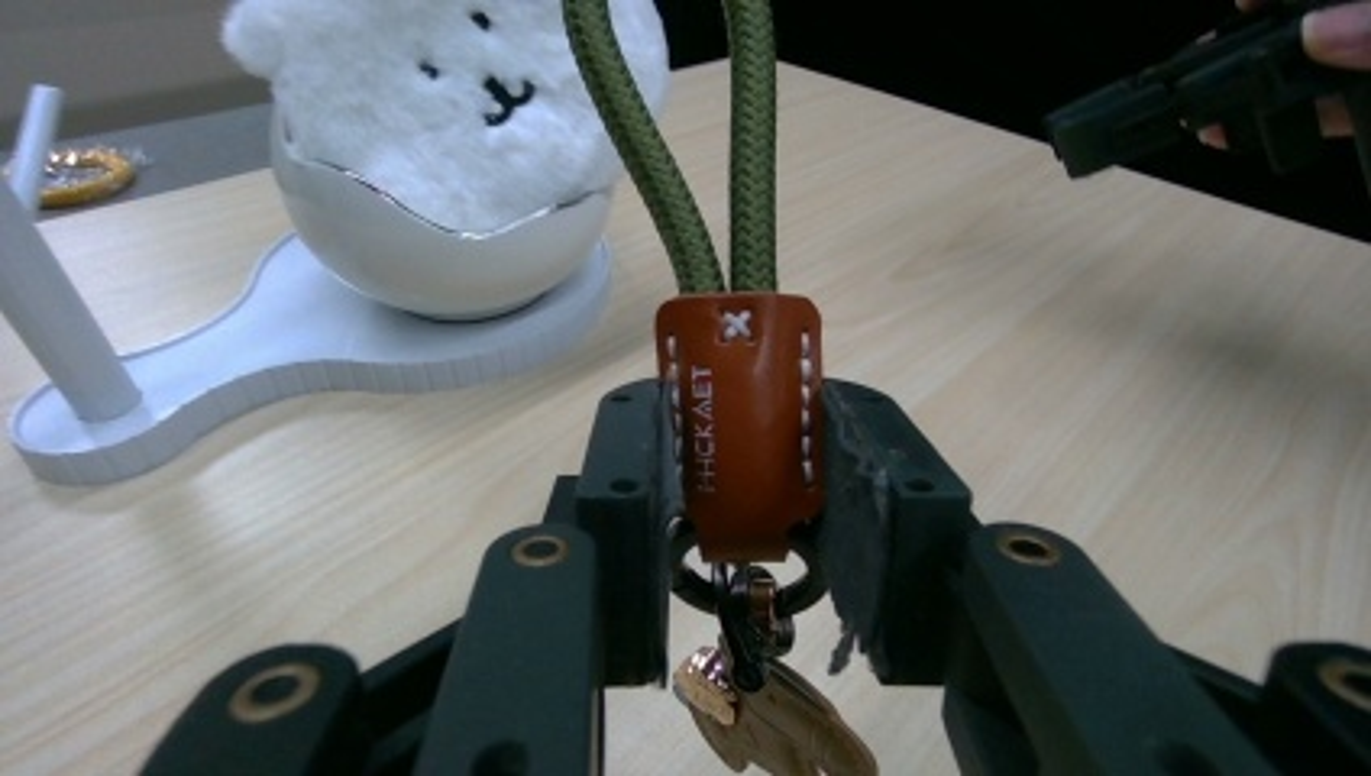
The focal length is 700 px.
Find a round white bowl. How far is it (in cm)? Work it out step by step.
Position in the image: (451, 273)
Endpoints: (284, 201), (577, 268)
Span in the image = sqrt((577 - 284)^2 + (268 - 201)^2) = 301 px
Physical span: about 11.1 cm
Depth = focal length * physical span / span in the image = 700 * 11.1 / 301 = 25.8 cm
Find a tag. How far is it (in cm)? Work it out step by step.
Position in the image: (738, 370)
Endpoints: (738, 294), (743, 559)
Span in the image = sqrt((743 - 738)^2 + (559 - 294)^2) = 265 px
Physical span: about 3.7 cm
Depth = focal length * physical span / span in the image = 700 * 3.7 / 265 = 9.8 cm
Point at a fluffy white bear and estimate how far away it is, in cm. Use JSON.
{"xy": [431, 98], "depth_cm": 25.7}
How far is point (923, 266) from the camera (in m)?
0.391
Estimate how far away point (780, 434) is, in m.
0.098
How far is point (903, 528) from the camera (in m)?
0.075
